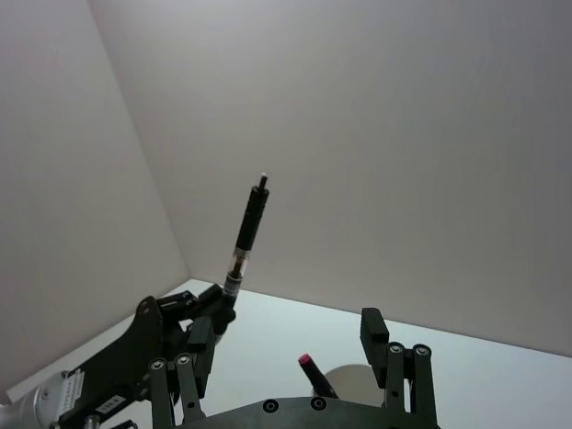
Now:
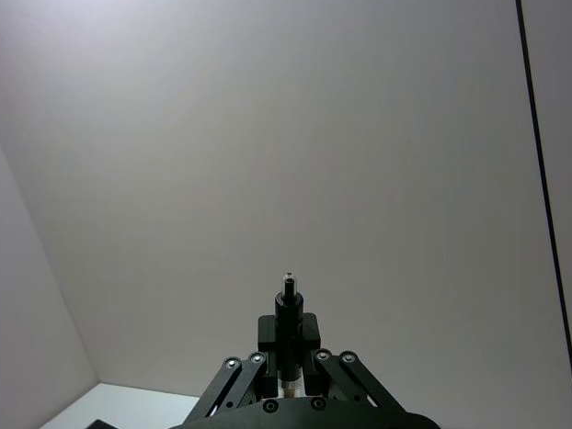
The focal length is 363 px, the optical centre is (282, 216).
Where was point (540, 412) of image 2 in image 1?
[541, 330]
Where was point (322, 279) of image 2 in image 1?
[357, 193]
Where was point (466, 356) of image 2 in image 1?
[481, 274]
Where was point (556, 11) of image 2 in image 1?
out of view
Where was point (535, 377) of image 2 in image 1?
[543, 298]
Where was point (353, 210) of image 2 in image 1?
[394, 128]
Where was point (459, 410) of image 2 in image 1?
[466, 322]
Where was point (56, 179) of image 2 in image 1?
[126, 86]
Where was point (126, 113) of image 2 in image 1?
[191, 22]
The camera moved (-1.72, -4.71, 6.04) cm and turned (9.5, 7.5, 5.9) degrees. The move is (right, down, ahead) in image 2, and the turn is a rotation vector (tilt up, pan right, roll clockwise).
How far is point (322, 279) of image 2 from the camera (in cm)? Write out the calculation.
Match in image 1: (357, 193)
Lens distortion: small
With the camera's turn undone = (357, 193) rotated by (-9.5, -7.5, -5.9) degrees = (309, 248)
Shift in y = 248 - 279 = -31 px
Pixels from centre = 248 - 216 = 32 px
Depth = (focal length * move down - pixels from centre * move ahead) / shift = (363 * (-4.71) - 32 * 6.04) / (-31) = (-1709.73 - 193.28) / (-31) = -1903.01 / (-31) = 61.4 cm
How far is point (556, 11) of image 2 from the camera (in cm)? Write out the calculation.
Match in image 1: out of view, so can't triangulate
Depth: about 37.7 cm
